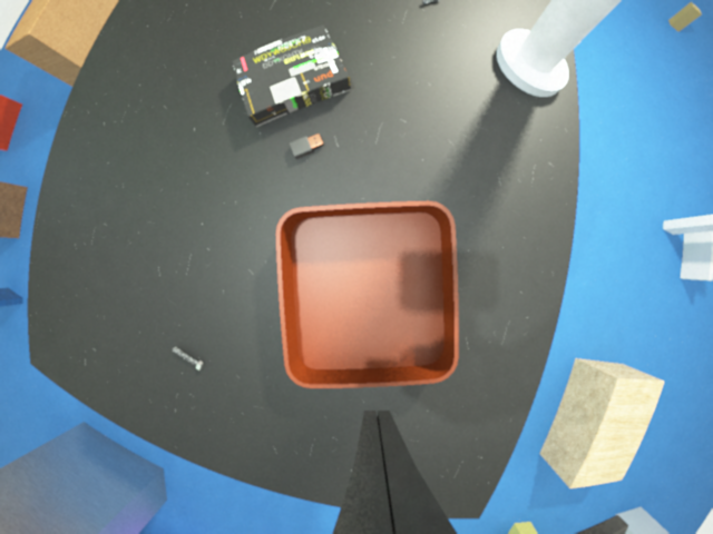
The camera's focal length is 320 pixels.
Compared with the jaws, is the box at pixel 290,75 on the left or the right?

left

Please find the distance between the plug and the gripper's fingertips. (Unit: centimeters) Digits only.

24.6

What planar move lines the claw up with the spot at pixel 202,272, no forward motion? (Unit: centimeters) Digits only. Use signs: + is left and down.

(16.9, -6.4)

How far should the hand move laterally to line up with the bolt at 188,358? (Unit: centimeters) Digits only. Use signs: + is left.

18.9

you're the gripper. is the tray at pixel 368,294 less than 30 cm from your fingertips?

yes

